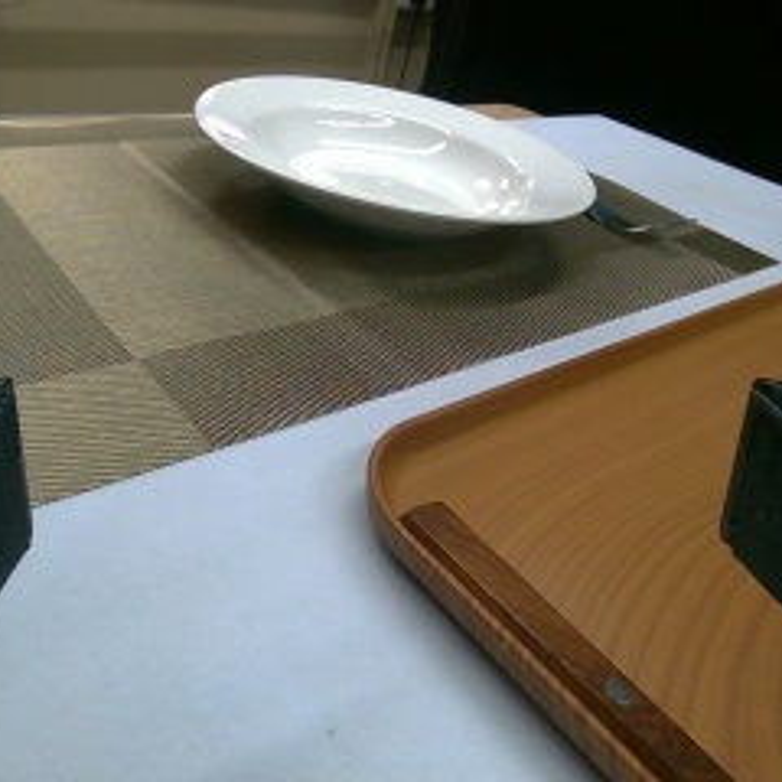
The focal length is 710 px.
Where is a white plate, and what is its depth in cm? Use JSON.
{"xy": [418, 171], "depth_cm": 42.9}
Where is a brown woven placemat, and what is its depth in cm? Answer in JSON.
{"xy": [190, 317], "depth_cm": 26.6}
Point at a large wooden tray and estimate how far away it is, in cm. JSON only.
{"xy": [552, 483], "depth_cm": 21.8}
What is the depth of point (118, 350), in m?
0.242
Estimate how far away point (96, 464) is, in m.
0.196
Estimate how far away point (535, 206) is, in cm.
36.0
